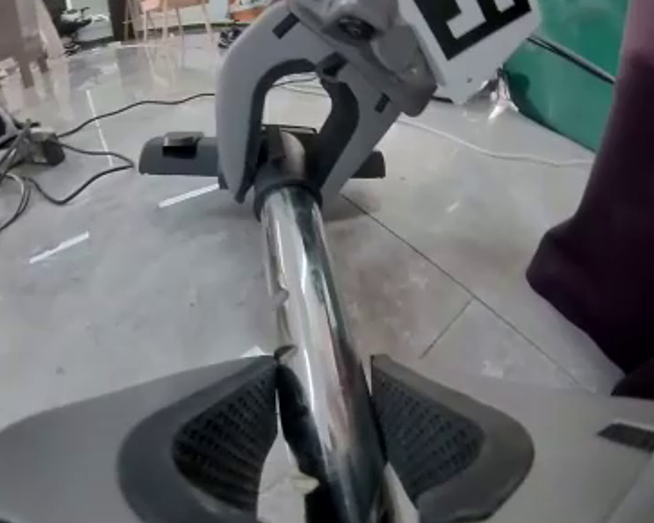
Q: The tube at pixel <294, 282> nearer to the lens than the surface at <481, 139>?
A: Yep
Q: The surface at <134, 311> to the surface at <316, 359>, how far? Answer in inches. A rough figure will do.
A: 7in
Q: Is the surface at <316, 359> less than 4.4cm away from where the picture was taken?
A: Nope
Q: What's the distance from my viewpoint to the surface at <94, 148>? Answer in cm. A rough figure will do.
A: 36cm
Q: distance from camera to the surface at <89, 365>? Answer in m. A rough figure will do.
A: 0.16m
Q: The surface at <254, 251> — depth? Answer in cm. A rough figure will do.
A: 25cm
